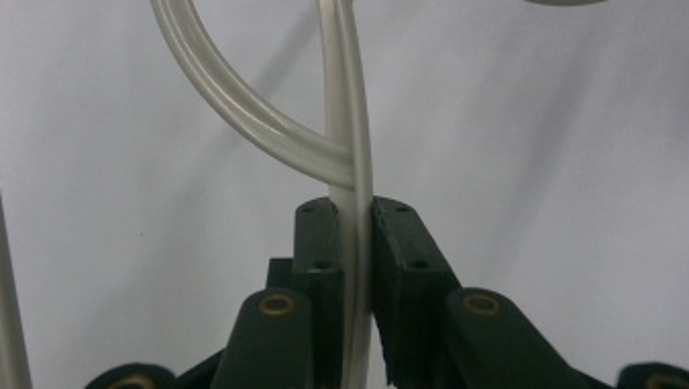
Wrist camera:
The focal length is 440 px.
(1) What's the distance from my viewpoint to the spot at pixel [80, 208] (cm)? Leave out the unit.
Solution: 17.1
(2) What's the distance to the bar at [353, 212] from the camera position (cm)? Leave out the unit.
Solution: 9.3
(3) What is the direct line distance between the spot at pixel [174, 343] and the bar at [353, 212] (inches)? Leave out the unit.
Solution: 4.3
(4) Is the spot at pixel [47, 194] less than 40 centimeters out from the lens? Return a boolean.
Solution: True
